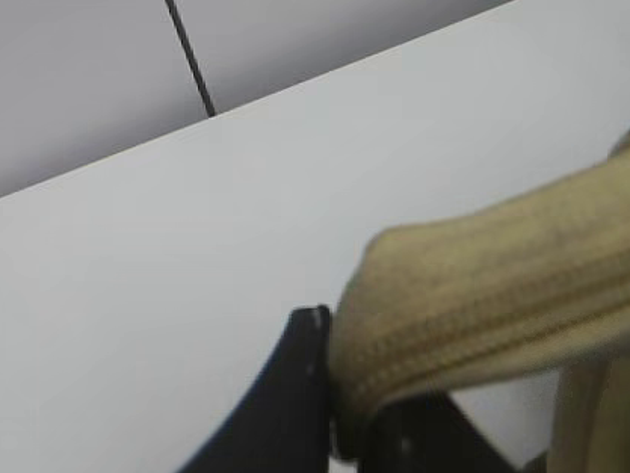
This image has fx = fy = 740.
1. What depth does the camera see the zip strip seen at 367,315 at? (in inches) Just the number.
4
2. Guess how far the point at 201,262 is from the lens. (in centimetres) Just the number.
40
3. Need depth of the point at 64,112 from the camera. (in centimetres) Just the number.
47
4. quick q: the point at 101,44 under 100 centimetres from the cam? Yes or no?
Yes
